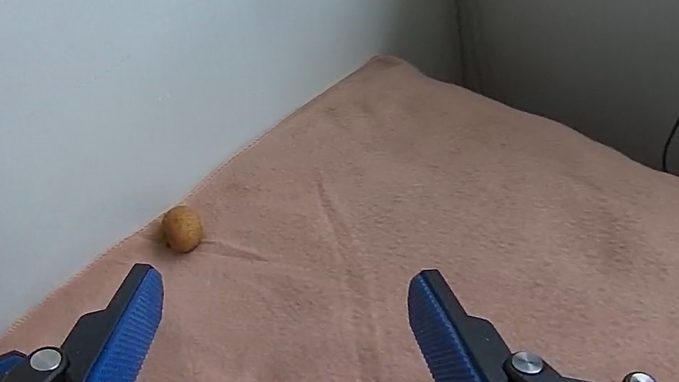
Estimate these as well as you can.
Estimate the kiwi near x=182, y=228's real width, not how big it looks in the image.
about 3.1 cm

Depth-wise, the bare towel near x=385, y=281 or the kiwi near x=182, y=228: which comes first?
the bare towel

